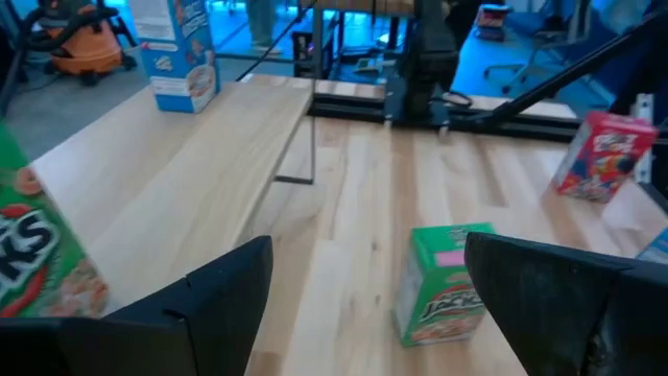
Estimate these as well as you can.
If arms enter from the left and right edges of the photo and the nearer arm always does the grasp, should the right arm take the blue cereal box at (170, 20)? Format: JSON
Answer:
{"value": "no"}
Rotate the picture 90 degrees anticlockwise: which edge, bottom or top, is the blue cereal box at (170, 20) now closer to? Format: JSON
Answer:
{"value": "bottom"}
